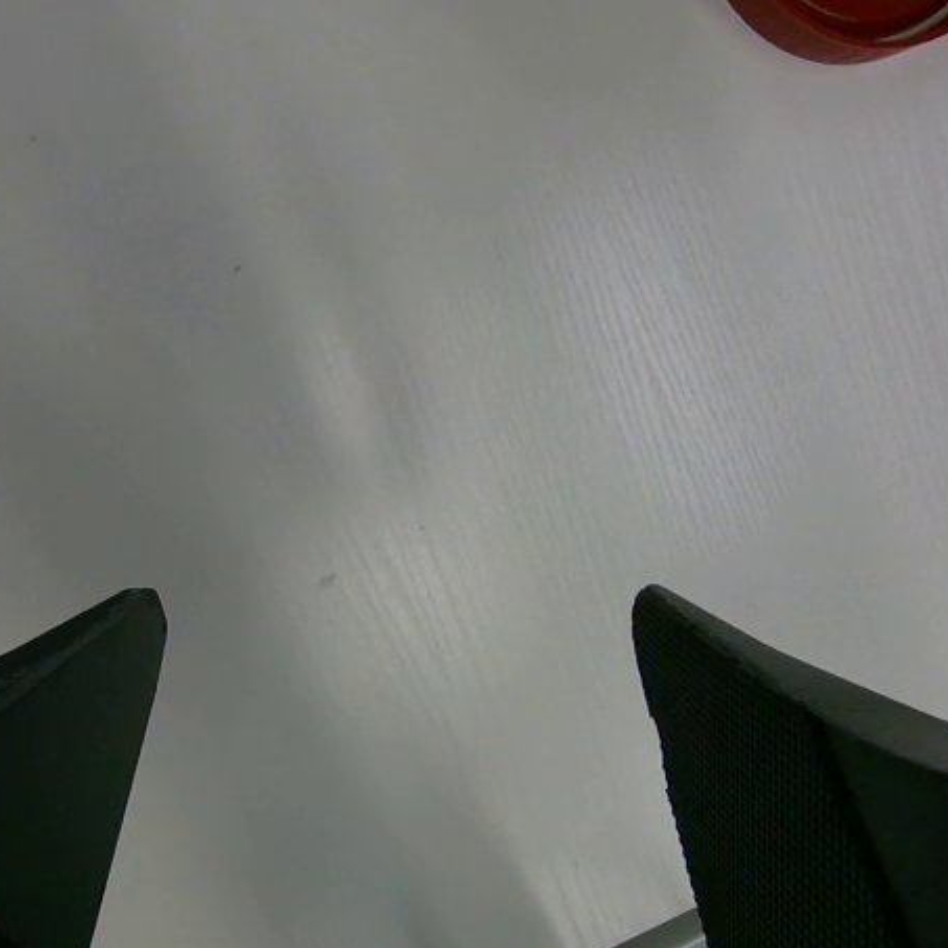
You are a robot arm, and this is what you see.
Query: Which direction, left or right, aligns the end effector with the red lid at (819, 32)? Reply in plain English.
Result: Aligning the TCP with the red lid at (819, 32) requires a shift to the right.
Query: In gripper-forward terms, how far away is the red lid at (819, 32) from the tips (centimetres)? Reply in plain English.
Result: Only counting the approach direction, the red lid at (819, 32) is forward of the fingertip plane by 20.2 centimetres.
